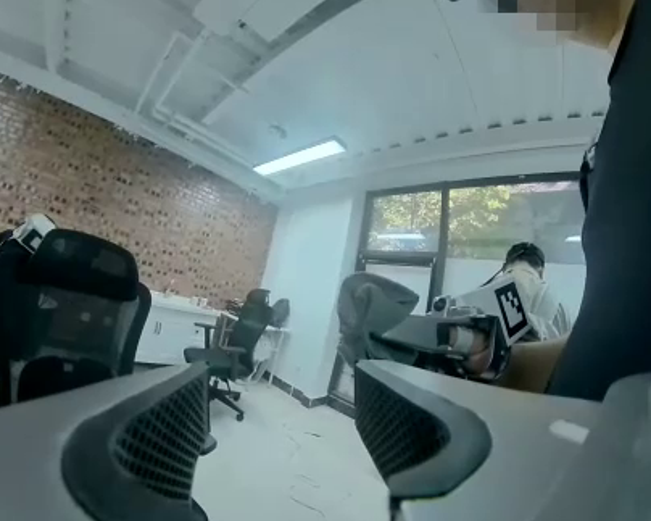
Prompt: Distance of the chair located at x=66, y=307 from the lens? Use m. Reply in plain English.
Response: The scene depth at the chair located at x=66, y=307 is 0.47 meters.

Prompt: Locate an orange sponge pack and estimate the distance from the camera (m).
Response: I can't answer that: there isn't an orange sponge pack in the photo.

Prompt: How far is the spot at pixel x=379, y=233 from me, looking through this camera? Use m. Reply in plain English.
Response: The distance from the camera to the spot at pixel x=379, y=233 is 2.97 meters.

